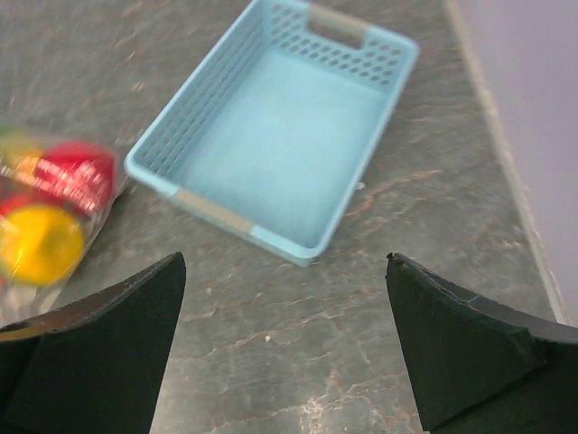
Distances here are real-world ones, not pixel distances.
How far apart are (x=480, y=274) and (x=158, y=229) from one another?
0.36m

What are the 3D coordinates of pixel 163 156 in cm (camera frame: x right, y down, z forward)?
(-13.7, -6.6, 38.2)

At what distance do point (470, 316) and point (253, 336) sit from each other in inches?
11.90

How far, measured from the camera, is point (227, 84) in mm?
445

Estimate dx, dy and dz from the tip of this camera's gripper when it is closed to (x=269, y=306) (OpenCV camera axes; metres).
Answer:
(-0.018, 0.075, 0.219)

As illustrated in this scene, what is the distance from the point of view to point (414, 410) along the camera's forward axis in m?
0.33

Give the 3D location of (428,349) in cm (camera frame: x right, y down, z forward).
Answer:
(4.2, 3.9, 10.5)

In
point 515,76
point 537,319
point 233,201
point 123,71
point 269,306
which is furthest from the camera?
point 123,71

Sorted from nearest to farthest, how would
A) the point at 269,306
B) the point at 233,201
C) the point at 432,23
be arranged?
the point at 269,306, the point at 233,201, the point at 432,23

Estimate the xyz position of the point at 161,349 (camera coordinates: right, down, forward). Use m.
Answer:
(-0.044, 0.045, 0.120)

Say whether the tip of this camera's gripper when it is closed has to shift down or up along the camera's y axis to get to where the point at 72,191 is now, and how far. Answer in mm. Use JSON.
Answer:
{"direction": "up", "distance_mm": 43}

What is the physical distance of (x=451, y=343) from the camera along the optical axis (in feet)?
0.30

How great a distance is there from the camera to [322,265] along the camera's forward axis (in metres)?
0.39

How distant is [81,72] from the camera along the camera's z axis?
19.19 inches

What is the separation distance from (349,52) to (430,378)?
1.418ft

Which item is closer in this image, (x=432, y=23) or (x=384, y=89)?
(x=384, y=89)

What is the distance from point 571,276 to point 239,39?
1.527 ft

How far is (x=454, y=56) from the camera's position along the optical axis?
514mm

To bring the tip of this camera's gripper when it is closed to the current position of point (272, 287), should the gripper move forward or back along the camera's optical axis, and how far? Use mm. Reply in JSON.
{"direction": "forward", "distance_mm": 227}

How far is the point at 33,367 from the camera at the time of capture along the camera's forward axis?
0.200 feet

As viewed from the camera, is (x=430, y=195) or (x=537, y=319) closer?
(x=537, y=319)

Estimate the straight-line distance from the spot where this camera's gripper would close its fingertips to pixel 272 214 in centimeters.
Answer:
26.0

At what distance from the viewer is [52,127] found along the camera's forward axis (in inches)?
17.78

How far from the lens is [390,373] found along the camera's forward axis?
1.133 ft

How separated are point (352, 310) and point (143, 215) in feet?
0.85

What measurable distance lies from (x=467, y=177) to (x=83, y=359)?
17.84 inches
